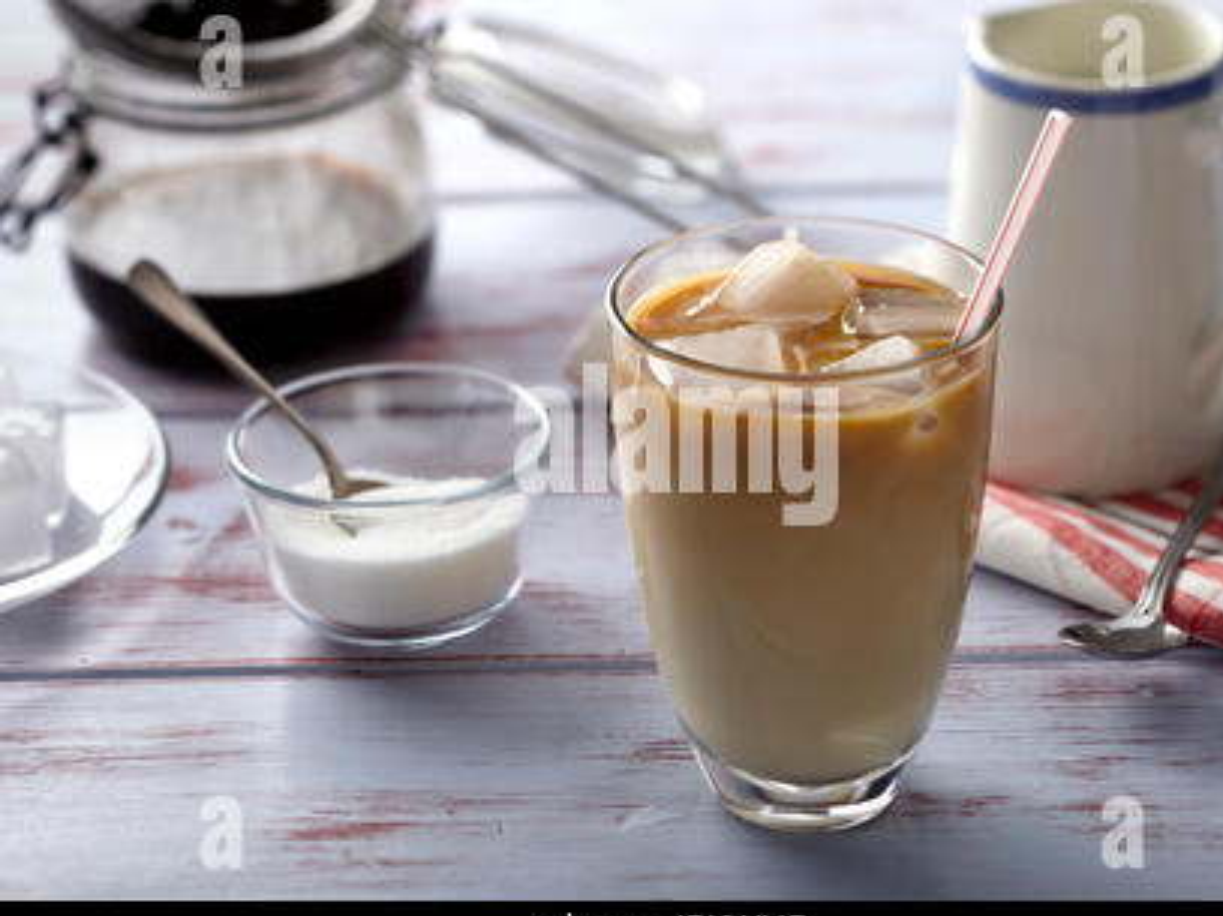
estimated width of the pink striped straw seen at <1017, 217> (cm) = 0.5
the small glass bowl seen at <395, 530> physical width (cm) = 7.8
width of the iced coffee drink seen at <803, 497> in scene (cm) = 7.9
